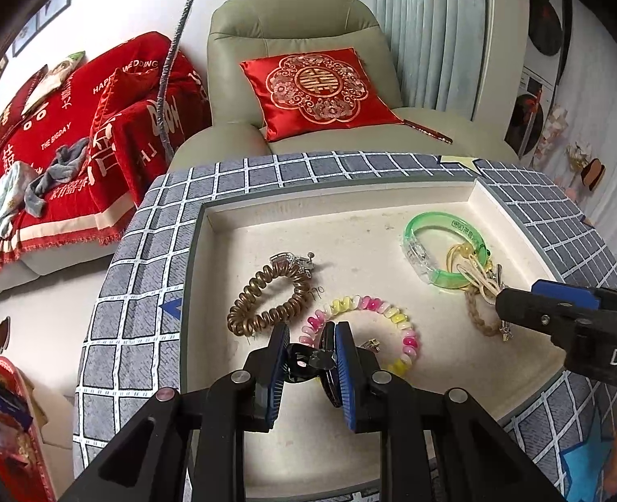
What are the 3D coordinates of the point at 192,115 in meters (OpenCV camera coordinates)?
(-0.530, -0.628, 0.938)

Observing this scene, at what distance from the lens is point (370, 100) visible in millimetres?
661

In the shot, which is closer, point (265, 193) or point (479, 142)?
point (265, 193)

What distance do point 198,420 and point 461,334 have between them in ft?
0.541

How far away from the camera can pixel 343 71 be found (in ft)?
2.145

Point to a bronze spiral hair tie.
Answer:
[265, 300]

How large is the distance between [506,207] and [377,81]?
87.4 centimetres

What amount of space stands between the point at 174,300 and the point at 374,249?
0.166 metres

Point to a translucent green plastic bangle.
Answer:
(448, 248)

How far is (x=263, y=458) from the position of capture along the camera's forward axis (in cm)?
10.1

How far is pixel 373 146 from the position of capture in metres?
0.553

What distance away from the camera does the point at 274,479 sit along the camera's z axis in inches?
3.64

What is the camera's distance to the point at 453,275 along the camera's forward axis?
15.9 cm

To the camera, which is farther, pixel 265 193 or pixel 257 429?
pixel 265 193

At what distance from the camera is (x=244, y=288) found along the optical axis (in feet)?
0.538

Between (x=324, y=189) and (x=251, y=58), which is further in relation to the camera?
(x=251, y=58)

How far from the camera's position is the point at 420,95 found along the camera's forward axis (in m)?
0.875

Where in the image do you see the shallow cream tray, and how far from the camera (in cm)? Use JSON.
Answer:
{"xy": [245, 214], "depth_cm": 21.4}

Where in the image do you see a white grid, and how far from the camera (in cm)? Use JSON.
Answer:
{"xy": [148, 232], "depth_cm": 23.1}

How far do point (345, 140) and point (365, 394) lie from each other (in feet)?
2.009

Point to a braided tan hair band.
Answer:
[478, 318]

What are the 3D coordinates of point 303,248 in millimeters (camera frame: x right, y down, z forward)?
(-4, -2, 202)
